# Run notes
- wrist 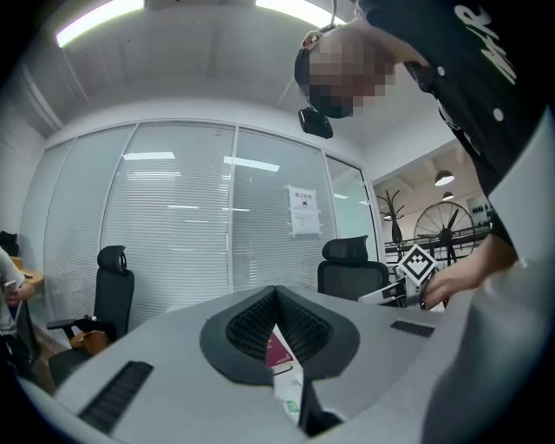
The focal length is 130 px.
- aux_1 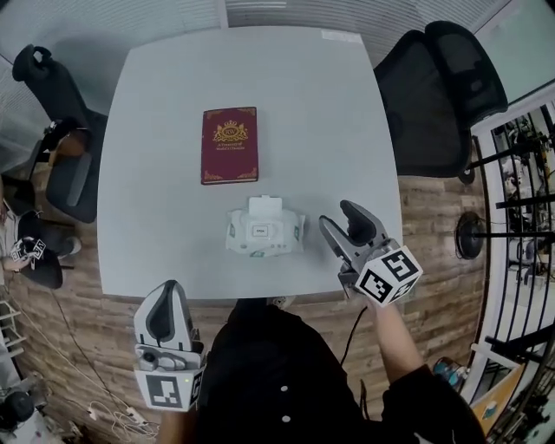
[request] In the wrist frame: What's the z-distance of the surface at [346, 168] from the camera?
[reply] approx. 169.7 centimeters
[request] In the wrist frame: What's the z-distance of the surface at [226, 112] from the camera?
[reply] approx. 113.5 centimeters
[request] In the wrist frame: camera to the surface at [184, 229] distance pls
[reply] approx. 81.4 centimeters
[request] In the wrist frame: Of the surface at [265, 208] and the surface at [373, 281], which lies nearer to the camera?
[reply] the surface at [373, 281]
